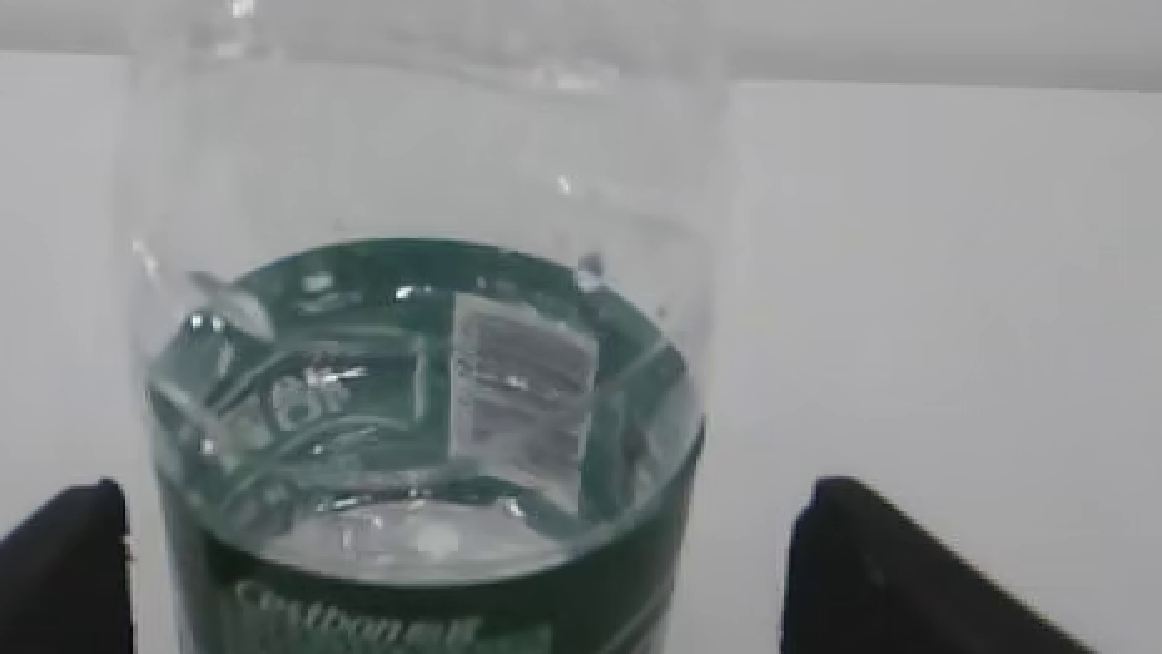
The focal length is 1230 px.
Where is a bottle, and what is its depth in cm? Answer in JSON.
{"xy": [421, 141], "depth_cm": 34.2}
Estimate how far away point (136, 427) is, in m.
0.24
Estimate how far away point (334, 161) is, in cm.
33.2
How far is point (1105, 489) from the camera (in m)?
0.23
